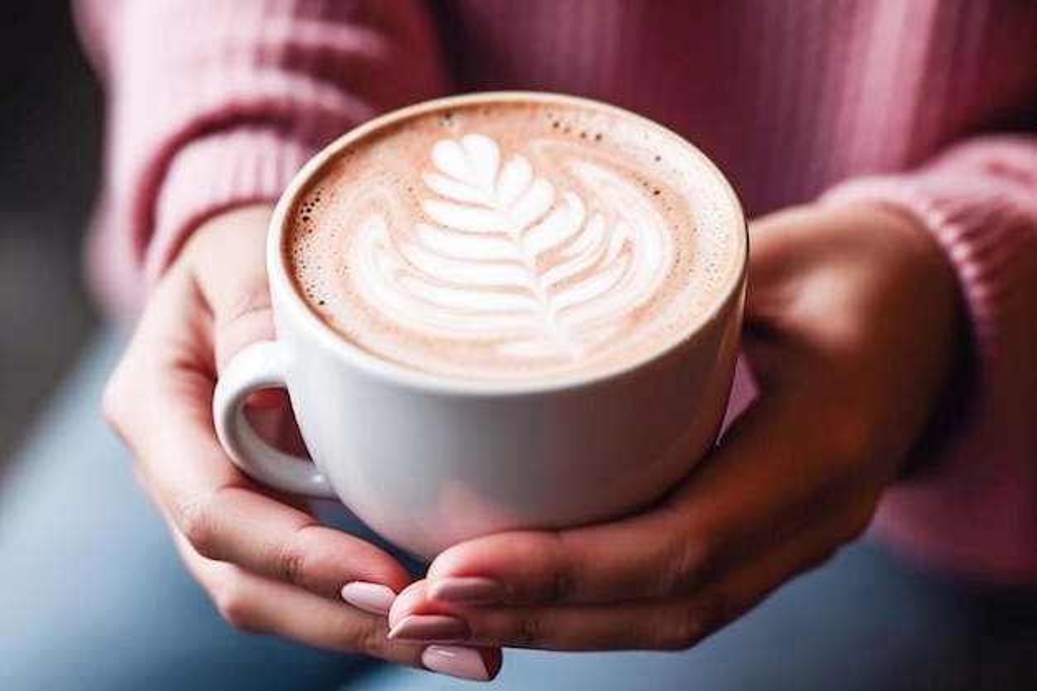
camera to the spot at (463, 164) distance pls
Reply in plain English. The spot at (463, 164) has a depth from the camera of 50.3 centimeters.
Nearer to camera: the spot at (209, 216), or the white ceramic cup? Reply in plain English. The nearer to the camera, of the spot at (209, 216) and the white ceramic cup, is the white ceramic cup.
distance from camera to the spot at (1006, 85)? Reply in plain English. The estimated depth of the spot at (1006, 85) from the camera is 64.9 centimeters.
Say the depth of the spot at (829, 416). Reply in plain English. The range from the camera to the spot at (829, 416) is 52.5 centimeters.
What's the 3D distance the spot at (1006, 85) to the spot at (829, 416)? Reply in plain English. As the crow flies, the spot at (1006, 85) to the spot at (829, 416) is 17.9 centimeters.
